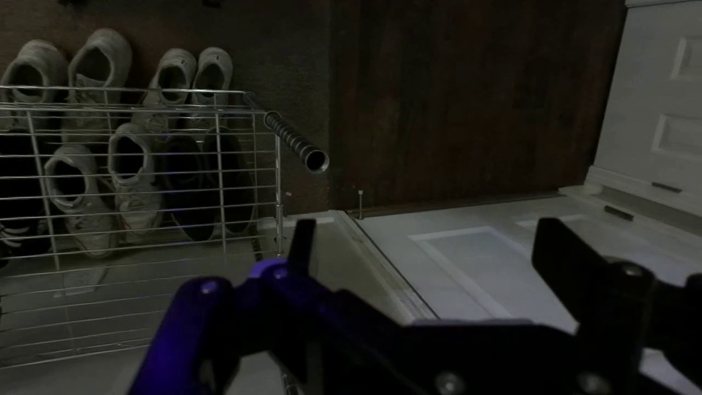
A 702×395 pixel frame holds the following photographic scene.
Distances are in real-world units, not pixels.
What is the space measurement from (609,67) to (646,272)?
1.54 meters

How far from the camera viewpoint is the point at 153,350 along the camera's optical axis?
0.283ft

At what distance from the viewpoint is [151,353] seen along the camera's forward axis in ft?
0.28

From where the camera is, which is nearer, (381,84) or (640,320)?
(640,320)

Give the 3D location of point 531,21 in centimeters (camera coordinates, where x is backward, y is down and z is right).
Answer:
(-121.4, -53.8, 53.6)

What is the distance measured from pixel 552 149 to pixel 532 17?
1.460ft

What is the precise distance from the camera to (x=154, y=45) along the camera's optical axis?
958mm

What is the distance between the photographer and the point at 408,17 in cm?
109.7

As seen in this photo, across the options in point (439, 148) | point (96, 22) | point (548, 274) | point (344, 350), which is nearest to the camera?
point (344, 350)

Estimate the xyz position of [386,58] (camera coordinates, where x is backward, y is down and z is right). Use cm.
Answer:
(-111.9, -39.0, 9.2)

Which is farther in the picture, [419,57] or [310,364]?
[419,57]

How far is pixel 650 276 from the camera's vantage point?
0.11 m

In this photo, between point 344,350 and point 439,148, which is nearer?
point 344,350

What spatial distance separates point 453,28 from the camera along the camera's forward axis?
114.5 centimetres

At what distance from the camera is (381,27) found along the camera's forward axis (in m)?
1.08

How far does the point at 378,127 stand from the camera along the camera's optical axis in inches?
46.39

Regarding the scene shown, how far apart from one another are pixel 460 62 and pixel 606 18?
540 millimetres

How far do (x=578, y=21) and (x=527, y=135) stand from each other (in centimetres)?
37.7

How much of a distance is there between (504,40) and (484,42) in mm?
68

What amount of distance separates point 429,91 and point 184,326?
1.18 metres

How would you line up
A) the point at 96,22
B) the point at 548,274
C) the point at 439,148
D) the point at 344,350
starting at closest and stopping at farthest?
1. the point at 344,350
2. the point at 548,274
3. the point at 96,22
4. the point at 439,148

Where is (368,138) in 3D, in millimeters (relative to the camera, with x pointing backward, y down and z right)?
(-1179, -178, 44)

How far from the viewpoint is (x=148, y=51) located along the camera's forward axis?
0.96 meters
